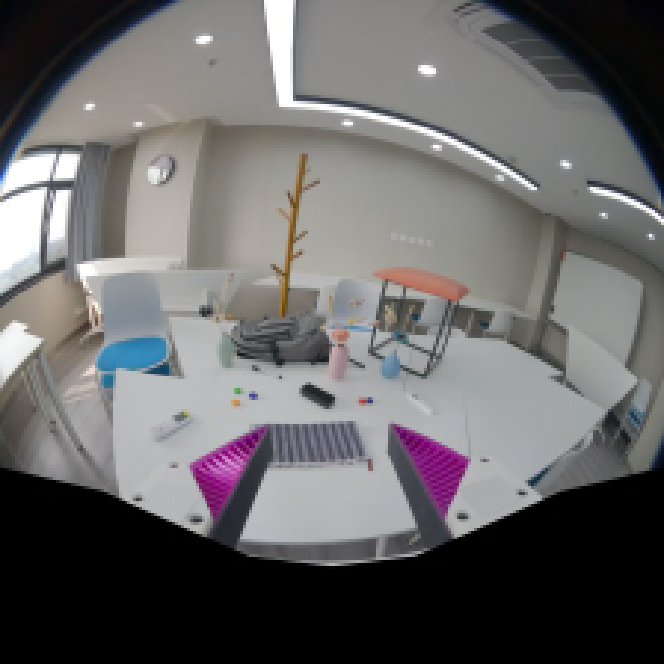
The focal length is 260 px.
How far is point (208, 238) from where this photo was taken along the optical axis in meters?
2.765

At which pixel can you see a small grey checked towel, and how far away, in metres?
[318, 446], 0.723 metres

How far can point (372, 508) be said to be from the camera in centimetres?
53.9

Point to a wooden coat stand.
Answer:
[294, 232]

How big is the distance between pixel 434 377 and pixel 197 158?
9.706 feet

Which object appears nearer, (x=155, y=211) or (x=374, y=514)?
(x=374, y=514)

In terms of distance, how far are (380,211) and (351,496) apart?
10.193 ft

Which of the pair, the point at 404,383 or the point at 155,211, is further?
the point at 155,211

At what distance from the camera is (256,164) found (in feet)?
8.159

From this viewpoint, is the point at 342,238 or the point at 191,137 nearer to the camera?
the point at 191,137

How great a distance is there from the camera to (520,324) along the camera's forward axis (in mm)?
4113

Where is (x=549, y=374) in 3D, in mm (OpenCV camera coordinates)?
(1685, 341, 1441)

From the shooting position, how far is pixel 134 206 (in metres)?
2.051

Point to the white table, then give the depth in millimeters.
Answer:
[446,395], 1084 millimeters

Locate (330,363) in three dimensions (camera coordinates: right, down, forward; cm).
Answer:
(-0.8, 13.5, 108.8)

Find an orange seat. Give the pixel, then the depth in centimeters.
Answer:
[422, 283], 107.6 centimeters

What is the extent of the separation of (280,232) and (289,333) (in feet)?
7.003

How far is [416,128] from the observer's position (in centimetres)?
169.4

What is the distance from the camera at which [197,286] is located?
70.57 inches

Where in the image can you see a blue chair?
[134, 369]

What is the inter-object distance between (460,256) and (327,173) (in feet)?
7.149

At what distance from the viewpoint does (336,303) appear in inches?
84.27
